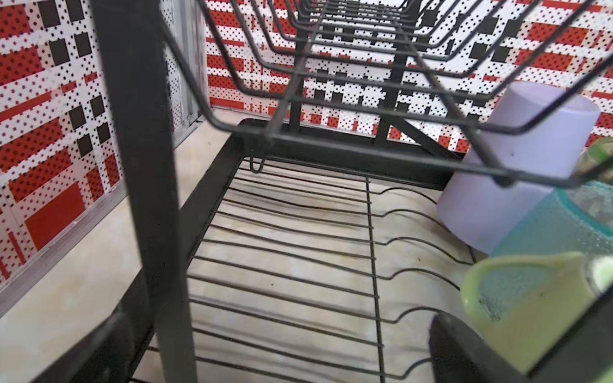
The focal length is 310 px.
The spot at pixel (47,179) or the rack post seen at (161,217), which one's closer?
the rack post seen at (161,217)

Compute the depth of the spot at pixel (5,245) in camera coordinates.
10.9 inches

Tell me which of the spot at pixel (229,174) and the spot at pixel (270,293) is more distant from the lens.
the spot at pixel (229,174)

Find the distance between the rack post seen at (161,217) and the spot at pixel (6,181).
12.2 inches

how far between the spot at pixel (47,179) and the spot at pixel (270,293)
10.3 inches

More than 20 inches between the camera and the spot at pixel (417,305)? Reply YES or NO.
NO

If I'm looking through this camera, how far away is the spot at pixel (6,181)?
10.3 inches

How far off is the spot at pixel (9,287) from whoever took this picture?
11.3 inches

